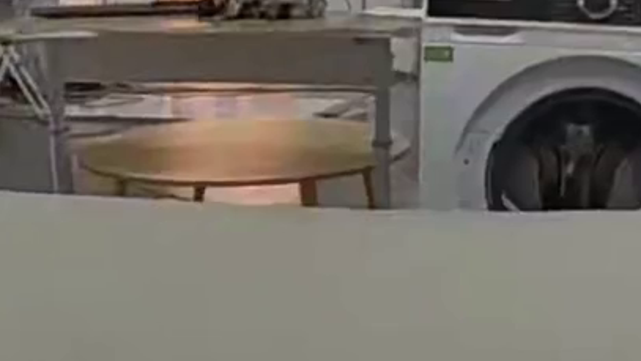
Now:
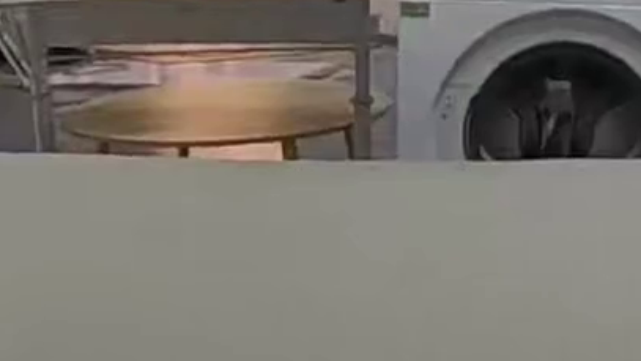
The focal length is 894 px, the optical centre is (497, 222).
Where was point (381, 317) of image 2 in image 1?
out of view
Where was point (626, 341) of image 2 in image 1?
out of view
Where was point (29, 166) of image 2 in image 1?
[48, 205]
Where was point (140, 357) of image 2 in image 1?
out of view
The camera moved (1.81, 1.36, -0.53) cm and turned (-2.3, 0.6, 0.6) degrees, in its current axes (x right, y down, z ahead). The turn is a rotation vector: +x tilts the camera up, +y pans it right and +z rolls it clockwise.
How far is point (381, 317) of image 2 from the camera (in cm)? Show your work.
In image 1: out of view, so can't triangulate
Depth by eye ≈ 62.3 cm
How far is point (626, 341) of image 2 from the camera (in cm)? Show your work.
In image 1: out of view, so can't triangulate
Depth by eye ≈ 59.8 cm
